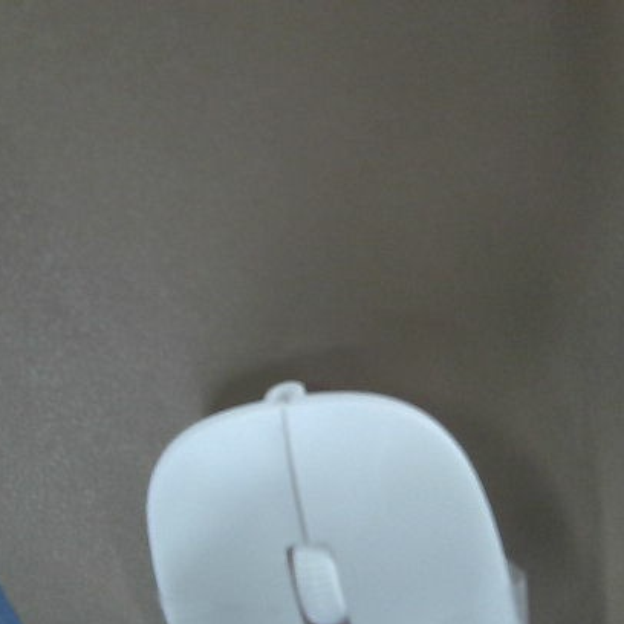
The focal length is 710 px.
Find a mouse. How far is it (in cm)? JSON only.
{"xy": [340, 597], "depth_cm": 13.8}
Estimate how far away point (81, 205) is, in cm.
11.5
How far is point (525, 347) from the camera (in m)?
0.122
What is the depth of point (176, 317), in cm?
12.4
